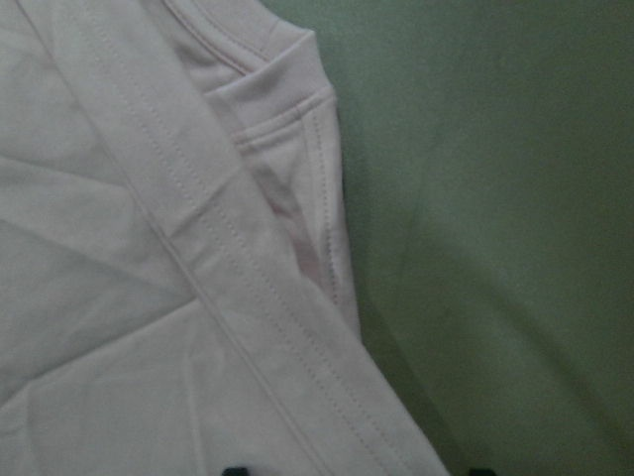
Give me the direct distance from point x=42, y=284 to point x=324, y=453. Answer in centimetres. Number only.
10.9
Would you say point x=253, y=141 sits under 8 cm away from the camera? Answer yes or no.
no
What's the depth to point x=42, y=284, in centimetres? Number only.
15.3
